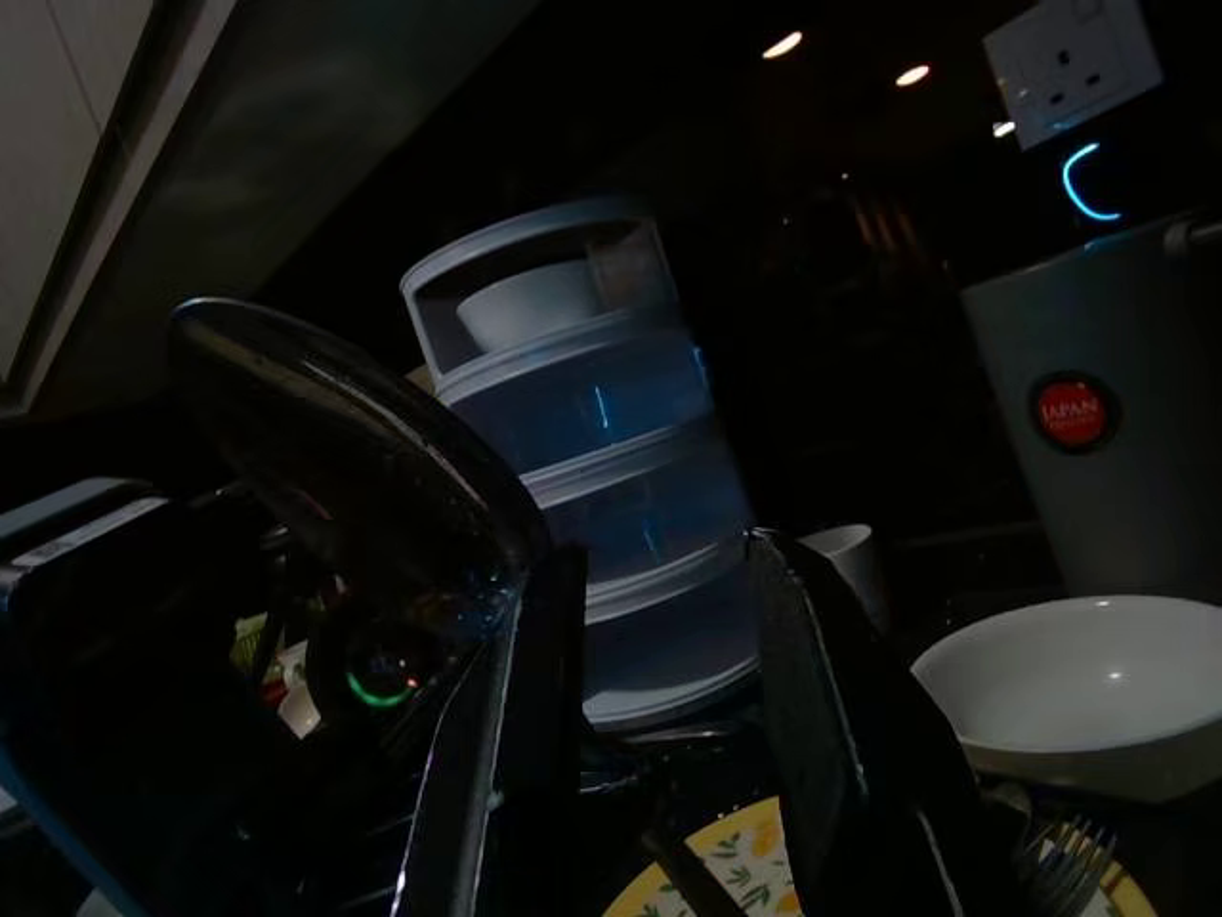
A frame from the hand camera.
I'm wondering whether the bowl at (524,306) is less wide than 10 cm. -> yes
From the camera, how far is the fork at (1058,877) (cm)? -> 27.9 cm
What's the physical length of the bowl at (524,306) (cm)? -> 10.2 cm
